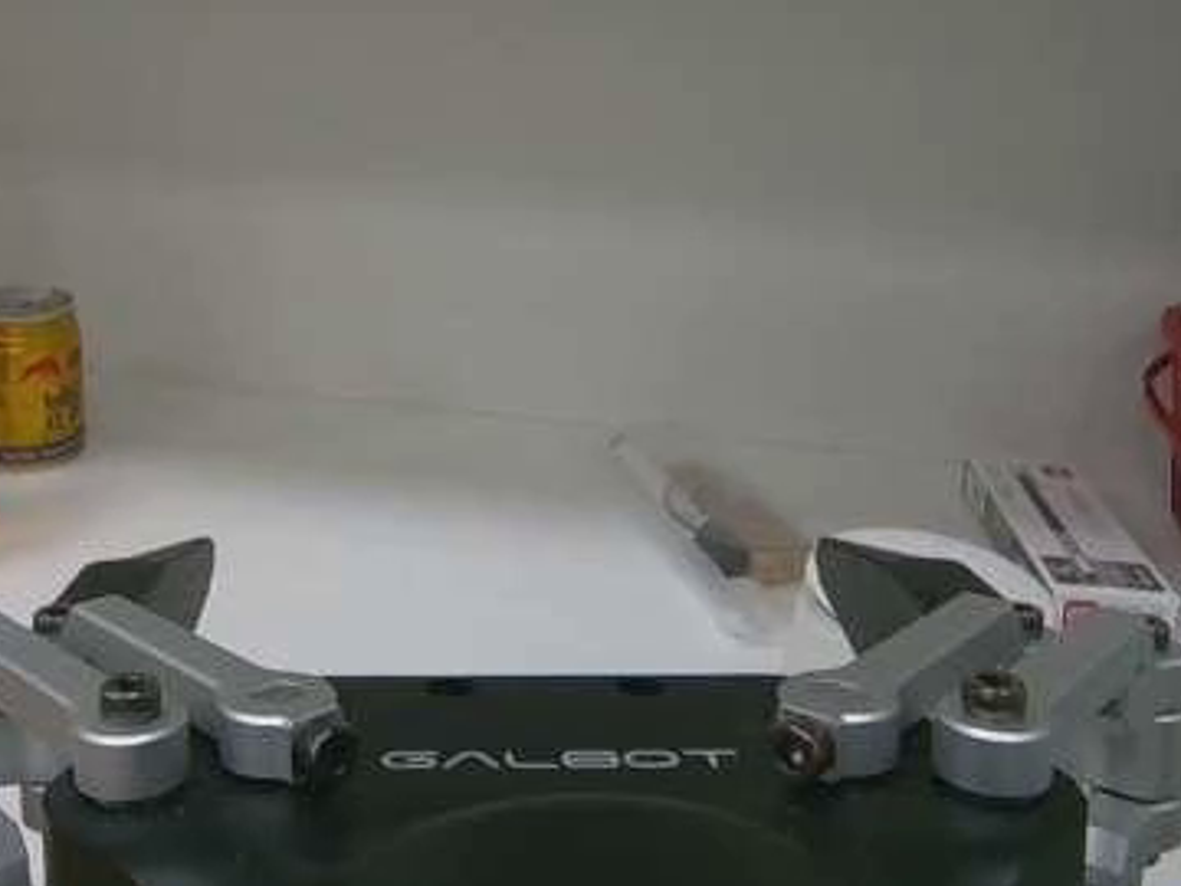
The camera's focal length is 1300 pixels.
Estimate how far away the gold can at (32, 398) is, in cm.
72.6
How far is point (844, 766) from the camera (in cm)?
15.0
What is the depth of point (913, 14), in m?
0.707
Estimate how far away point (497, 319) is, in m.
0.801
